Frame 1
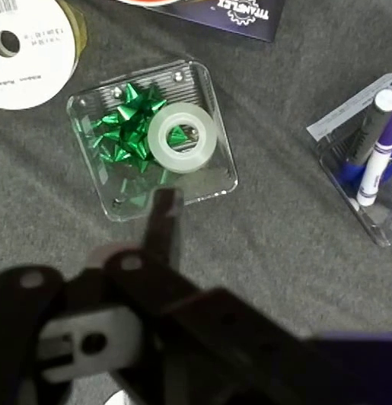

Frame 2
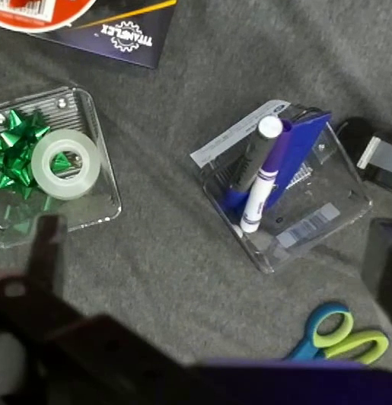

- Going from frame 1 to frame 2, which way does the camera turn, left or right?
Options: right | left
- right
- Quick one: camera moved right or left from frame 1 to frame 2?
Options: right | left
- right
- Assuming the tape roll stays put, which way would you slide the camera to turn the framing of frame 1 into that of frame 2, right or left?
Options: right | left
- right
